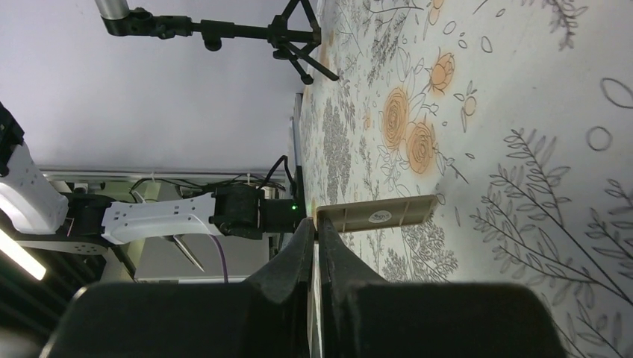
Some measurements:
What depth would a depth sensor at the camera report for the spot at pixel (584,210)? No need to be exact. From where the picture was taken, the spot at pixel (584,210) is about 85 millimeters away.
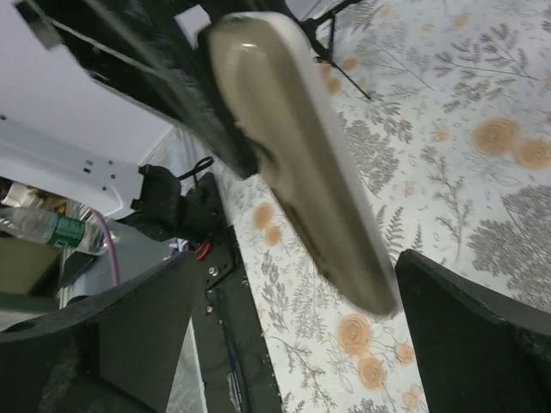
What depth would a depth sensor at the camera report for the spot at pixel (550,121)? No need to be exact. From where the picture was taken, the spot at pixel (550,121) is about 311 millimeters away.
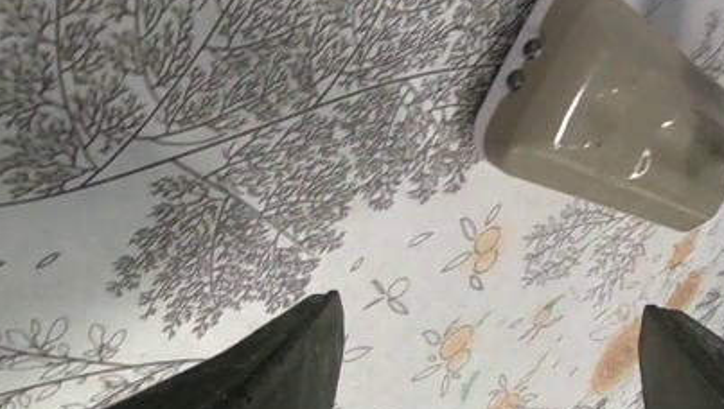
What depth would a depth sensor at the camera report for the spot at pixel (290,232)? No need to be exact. From where the picture was taken, the spot at pixel (290,232) is about 171 millimeters away.
